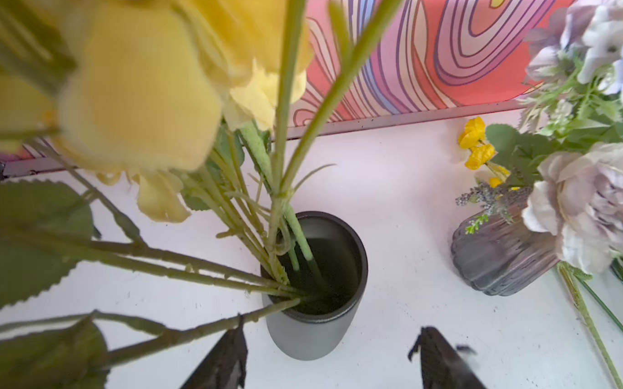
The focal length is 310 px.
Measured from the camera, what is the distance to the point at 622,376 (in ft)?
1.219

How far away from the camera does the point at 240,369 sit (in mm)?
101

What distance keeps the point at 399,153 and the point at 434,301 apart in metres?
0.220

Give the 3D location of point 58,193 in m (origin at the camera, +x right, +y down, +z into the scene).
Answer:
(-0.074, -0.001, 0.095)

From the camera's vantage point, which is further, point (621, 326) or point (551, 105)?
point (621, 326)

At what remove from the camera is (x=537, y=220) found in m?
0.173

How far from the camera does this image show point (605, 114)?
0.157 metres

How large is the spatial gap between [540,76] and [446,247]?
0.294m

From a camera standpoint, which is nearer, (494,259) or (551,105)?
(551,105)

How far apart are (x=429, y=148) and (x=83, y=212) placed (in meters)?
0.496

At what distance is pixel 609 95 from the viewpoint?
0.164 metres

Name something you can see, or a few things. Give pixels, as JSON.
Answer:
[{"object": "black cylinder vase", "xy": [317, 284]}]

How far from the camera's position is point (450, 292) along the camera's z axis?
40.8cm

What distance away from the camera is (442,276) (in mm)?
417

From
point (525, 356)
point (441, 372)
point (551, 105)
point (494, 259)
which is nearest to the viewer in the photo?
point (441, 372)

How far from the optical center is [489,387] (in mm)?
364

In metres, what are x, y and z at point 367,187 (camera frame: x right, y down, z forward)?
(0.089, -0.011, 0.470)

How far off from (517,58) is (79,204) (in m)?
0.632
